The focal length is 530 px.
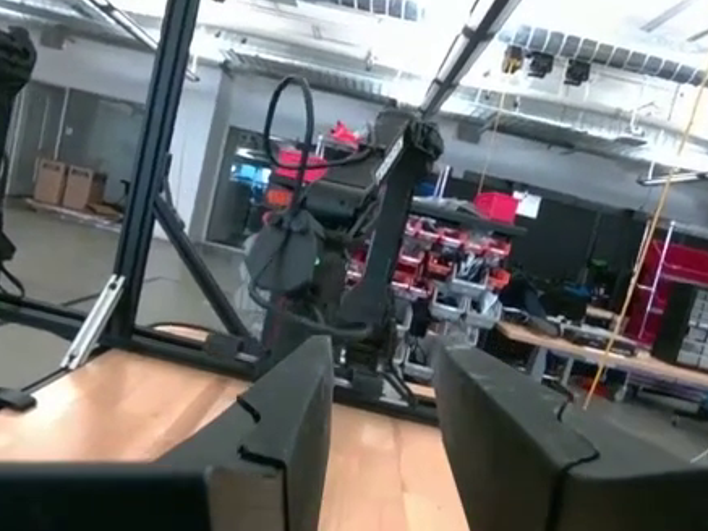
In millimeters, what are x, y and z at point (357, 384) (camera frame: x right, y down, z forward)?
(4, 172, 756)

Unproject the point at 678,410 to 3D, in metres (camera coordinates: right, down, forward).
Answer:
(2.462, 1.105, 4.076)

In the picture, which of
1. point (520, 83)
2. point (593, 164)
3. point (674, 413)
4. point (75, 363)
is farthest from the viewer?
point (593, 164)

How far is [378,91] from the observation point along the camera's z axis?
16.315ft

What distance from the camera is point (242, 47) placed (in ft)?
15.979

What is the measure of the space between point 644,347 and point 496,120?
2766mm

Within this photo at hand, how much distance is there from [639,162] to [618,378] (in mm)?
2142

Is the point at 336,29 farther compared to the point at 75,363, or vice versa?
the point at 336,29

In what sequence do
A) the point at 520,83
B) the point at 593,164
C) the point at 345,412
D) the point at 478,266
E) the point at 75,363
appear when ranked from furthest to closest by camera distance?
the point at 593,164 → the point at 520,83 → the point at 478,266 → the point at 345,412 → the point at 75,363

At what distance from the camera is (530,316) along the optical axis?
99.22 inches

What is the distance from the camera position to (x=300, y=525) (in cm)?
6.9

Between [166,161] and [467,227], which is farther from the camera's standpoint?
[467,227]

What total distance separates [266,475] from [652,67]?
4.818 metres

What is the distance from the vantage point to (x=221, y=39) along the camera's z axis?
15.869 ft

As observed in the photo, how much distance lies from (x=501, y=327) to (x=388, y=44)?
10.430 ft

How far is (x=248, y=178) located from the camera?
16.163 feet

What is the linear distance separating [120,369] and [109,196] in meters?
4.665

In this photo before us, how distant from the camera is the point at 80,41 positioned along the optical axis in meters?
4.789

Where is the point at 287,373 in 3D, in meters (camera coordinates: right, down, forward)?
(-0.011, 0.017, 0.083)

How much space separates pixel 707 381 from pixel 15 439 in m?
2.605

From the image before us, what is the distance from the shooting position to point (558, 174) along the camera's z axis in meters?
4.896

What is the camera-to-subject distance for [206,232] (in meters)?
4.891

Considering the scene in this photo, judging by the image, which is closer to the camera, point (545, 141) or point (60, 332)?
point (60, 332)
